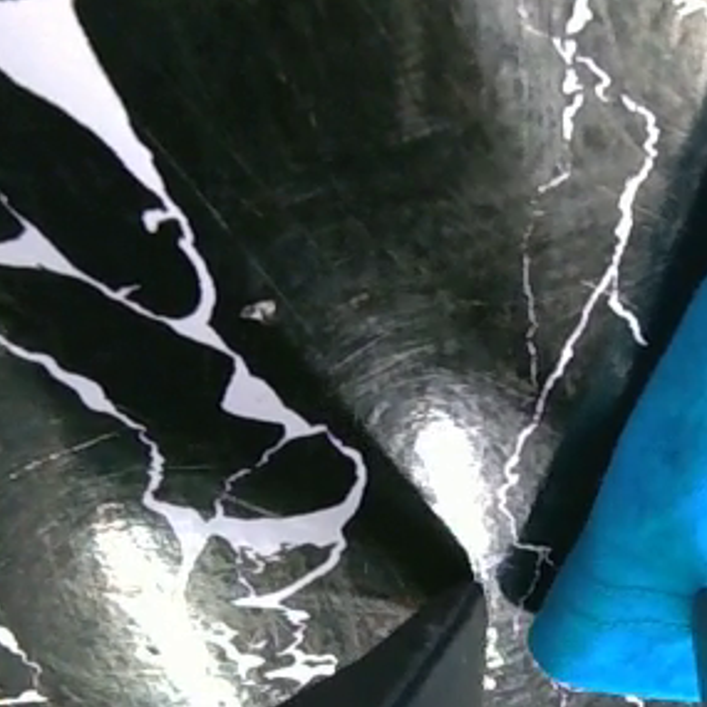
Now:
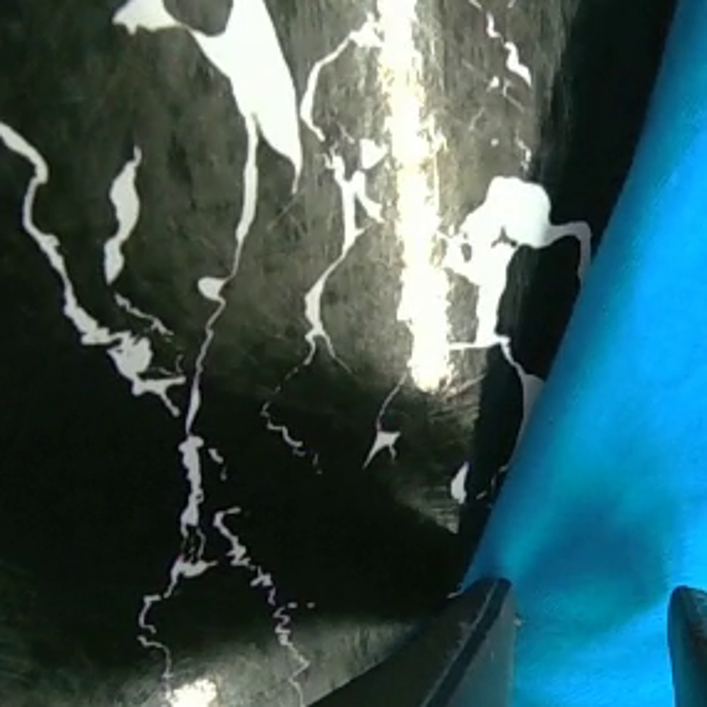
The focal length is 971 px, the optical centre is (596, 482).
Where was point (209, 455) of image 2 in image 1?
moved
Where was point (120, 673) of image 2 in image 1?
moved
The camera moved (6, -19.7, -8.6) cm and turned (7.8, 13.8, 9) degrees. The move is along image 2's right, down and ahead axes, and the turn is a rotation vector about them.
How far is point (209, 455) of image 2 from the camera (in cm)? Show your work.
Same point in image 1: it moved, so can't triangulate
Estimated depth ≈ 10.9 cm
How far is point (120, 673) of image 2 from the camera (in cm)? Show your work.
Same point in image 1: it moved, so can't triangulate
Estimated depth ≈ 11.5 cm
